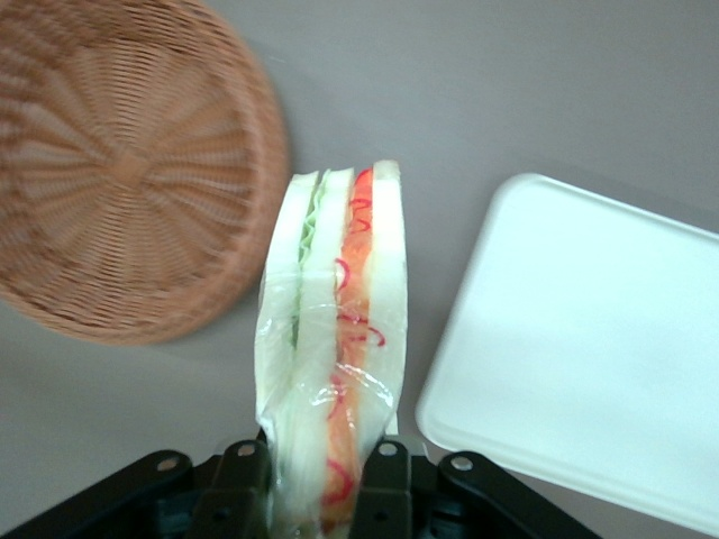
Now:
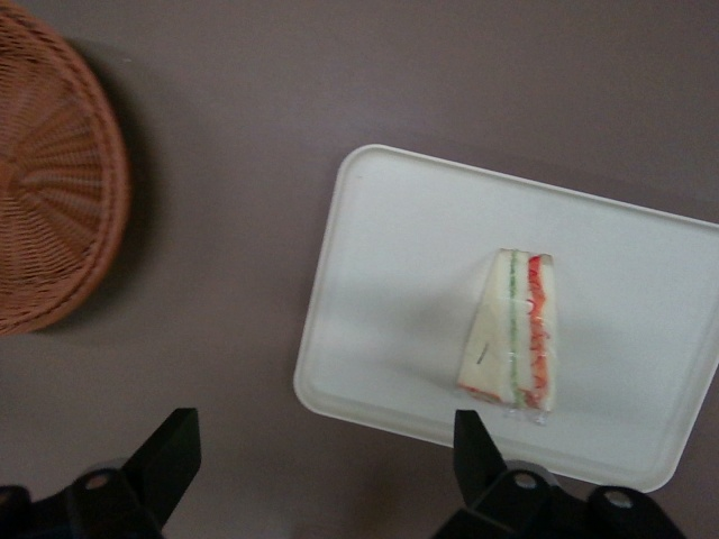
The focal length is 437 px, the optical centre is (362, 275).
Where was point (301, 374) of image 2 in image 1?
[424, 406]
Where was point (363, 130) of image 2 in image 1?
[523, 160]
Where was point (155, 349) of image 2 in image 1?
hidden
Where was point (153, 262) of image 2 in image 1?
hidden
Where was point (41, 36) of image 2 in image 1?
[218, 31]
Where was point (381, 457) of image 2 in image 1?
hidden
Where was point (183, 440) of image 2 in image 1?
on the gripper
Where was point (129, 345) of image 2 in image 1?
[240, 362]
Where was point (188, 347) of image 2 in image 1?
hidden
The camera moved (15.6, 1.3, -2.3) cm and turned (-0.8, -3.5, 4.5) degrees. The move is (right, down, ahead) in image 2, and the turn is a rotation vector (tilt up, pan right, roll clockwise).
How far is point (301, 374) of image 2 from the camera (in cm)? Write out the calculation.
In image 1: (424, 406)
Lens distortion: small
With the camera's turn undone = (424, 406) rotated by (0.8, 3.5, -4.5) degrees = (461, 394)
Parallax in x = 461 − 301 = 160 px
Pixels from centre = 461 − 362 = 99 px
Depth = (focal length × move right − pixels from centre × move ahead) / parallax = (437 × 15.6 − 99 × (-2.3)) / 160 = (6817.2 − (-227.7)) / 160 = 7044.9 / 160 = 44.0 cm
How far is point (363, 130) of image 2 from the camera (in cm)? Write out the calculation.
In image 1: (523, 160)
Lens distortion: small
With the camera's turn undone = (523, 160) rotated by (0.8, 3.5, -4.5) degrees = (545, 137)
Parallax in x = 545 − 363 = 182 px
Pixels from centre = 545 − 362 = 183 px
Depth = (focal length × move right − pixels from centre × move ahead) / parallax = (437 × 15.6 − 183 × (-2.3)) / 182 = (6817.2 − (-420.9)) / 182 = 7238.1 / 182 = 39.8 cm
